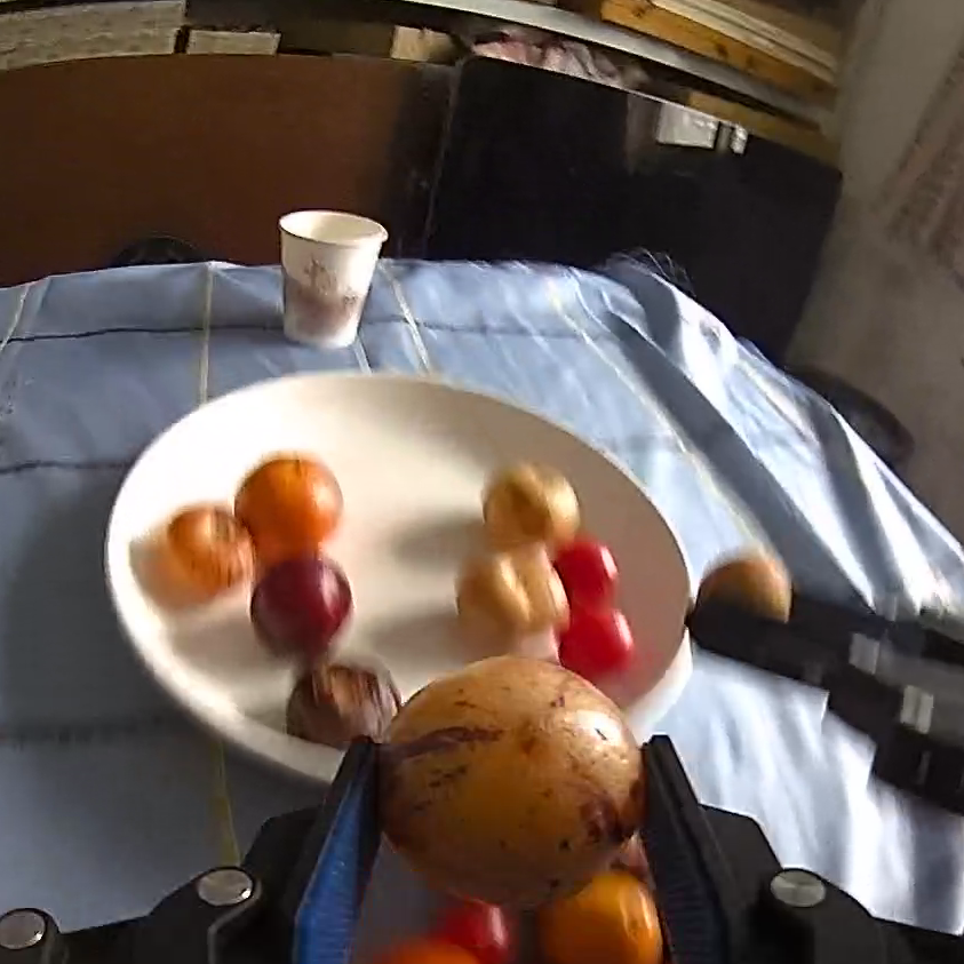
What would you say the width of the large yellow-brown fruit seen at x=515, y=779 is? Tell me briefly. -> About 4.2 centimeters, judging by the image.
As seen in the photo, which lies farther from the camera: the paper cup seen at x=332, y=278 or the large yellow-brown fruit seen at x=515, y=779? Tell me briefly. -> The paper cup is further.
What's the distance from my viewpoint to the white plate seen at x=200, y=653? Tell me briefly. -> Looks like 25.0 centimeters.
